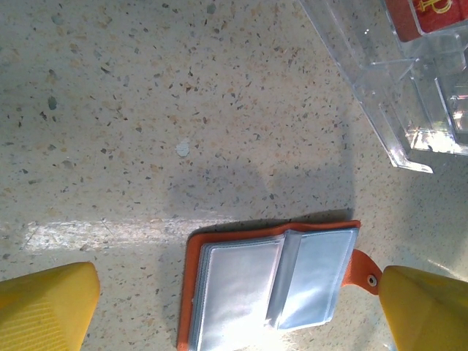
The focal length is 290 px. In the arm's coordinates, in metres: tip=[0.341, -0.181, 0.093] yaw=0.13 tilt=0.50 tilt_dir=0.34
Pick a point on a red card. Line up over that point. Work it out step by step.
Red card: at (436, 14)
Spot straight below the gripper: (169, 189)
Error right in the picture: about 0.135 m
Error up in the picture: about 0.089 m
Picture right, in the arm's axes = (cos(yaw), sin(yaw)) = (cos(0.13), sin(0.13)) = (0.992, 0.130)
Picture up, in the arm's axes = (-sin(yaw), cos(yaw)) = (-0.130, 0.992)
Move = error right * picture right + error up * picture up = 0.135 * (0.992, 0.130) + 0.089 * (-0.130, 0.992) = (0.122, 0.106) m
Goal = tip + move = (0.341, -0.181) + (0.122, 0.106) = (0.463, -0.075) m
Length of the move = sqrt(0.122^2 + 0.106^2) = 0.162 m
Already lined up (within 0.02 m)? 0.162 >= 0.02, so no
